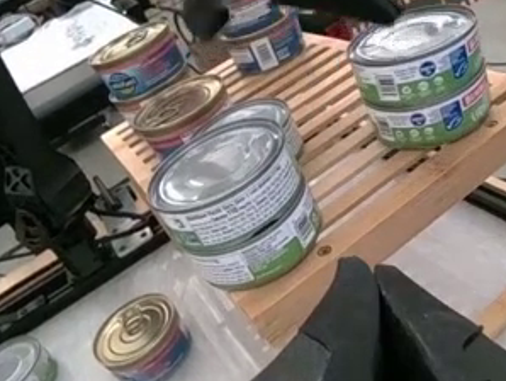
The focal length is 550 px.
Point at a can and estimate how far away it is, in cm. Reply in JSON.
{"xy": [416, 55], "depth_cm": 33.2}
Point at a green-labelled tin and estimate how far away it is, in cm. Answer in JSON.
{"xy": [423, 128], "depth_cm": 35.6}
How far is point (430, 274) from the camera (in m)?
0.51
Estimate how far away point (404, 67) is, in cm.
33.5
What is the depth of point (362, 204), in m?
0.34
